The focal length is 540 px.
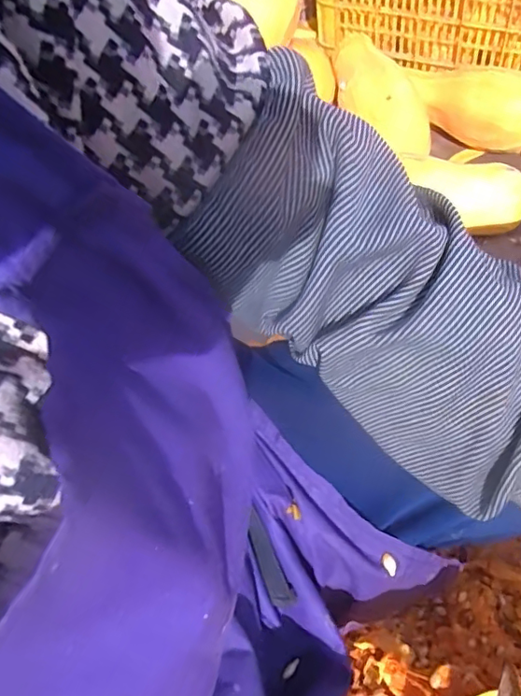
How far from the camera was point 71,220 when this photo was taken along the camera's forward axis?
143 millimetres

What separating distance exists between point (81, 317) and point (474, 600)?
0.486 metres

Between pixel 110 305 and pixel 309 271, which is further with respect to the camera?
pixel 309 271

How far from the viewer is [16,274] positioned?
5.59 inches

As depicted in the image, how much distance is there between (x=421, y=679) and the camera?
1.425 ft

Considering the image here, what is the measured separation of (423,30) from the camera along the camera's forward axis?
101.5 centimetres

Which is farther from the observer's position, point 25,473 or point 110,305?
point 110,305

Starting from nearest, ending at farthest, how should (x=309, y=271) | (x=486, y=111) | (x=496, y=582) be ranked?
(x=309, y=271)
(x=496, y=582)
(x=486, y=111)

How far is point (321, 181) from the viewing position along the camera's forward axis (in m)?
0.207

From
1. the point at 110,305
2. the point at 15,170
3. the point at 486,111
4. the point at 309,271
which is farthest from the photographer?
the point at 486,111

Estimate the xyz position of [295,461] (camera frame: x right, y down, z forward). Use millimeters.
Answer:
(24, 70, 332)

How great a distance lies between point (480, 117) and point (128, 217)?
3.226 feet

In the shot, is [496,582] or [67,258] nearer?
[67,258]

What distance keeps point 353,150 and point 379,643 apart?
1.455 feet

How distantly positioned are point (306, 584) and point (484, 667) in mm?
243

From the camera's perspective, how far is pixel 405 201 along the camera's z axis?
0.219 meters

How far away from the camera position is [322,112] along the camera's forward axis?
209 millimetres

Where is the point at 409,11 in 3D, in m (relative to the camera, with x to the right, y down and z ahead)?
(0.288, -0.637, 1.003)

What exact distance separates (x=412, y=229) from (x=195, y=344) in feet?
0.320

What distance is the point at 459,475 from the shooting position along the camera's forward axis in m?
0.242

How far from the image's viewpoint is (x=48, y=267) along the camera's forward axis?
145 millimetres

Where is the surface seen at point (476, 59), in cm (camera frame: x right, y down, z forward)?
(42.5, -56.2, 100.9)

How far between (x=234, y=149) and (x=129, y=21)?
4.8cm
